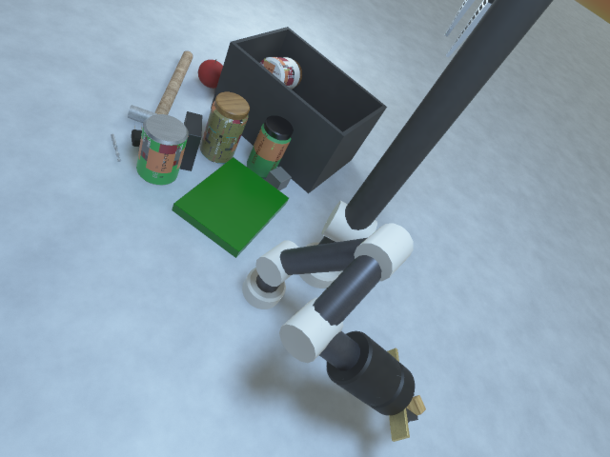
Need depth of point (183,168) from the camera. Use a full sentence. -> Point (183,168) sits 822 mm from the camera.
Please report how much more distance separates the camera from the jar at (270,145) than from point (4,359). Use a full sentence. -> The depth gap between point (4,359) and the farther jar at (270,145) is 300 mm.
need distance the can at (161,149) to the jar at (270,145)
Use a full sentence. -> Between the can at (161,149) and the jar at (270,145), the distance is 210 mm.
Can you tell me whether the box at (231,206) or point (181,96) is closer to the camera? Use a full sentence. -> From the camera's viewpoint, the closer of the box at (231,206) and point (181,96) is the box at (231,206).
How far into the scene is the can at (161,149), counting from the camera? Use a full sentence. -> The can at (161,149) appears at a camera distance of 706 mm.
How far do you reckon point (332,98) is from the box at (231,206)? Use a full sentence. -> Between point (332,98) and the box at (231,206), the distance is 394 mm.
